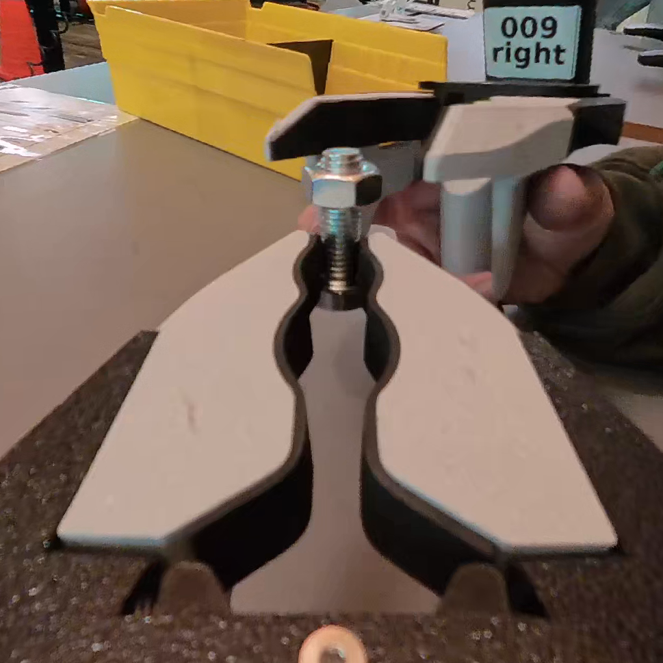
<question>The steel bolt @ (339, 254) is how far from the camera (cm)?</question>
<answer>about 12.7 centimeters</answer>
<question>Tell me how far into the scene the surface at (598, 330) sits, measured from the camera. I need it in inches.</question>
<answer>about 10.9 inches</answer>
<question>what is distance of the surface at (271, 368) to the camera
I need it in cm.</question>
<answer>about 8.7 centimeters</answer>
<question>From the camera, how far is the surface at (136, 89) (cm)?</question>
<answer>about 52.8 centimeters</answer>
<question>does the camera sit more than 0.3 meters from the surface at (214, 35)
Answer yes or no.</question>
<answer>yes</answer>
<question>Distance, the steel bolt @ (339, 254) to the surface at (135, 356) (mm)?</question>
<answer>about 55 millimeters</answer>
